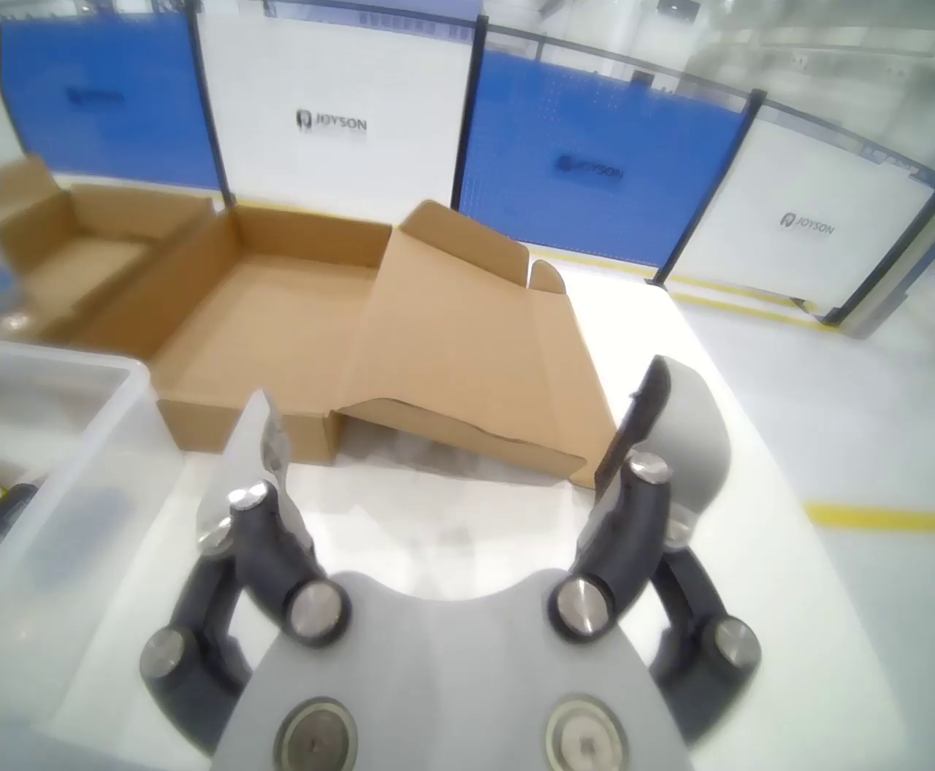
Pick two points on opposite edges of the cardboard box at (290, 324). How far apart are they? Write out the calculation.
Real size ~ 49.3 cm
Endpoints: (103, 309), (587, 350)
Size in the image = sqrt((587 - 103)**2 + (350 - 309)**2) = 486 px
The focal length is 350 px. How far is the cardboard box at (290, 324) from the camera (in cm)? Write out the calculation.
Depth = focal length * real size / size in the image = 350 * 49.3 / 486 = 35.5 cm
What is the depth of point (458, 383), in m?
0.31
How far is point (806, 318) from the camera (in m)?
2.62
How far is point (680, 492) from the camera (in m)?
0.07
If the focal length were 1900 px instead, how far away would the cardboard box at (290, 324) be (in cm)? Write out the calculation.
Depth = focal length * real size / size in the image = 1900 * 49.3 / 486 = 192.7 cm
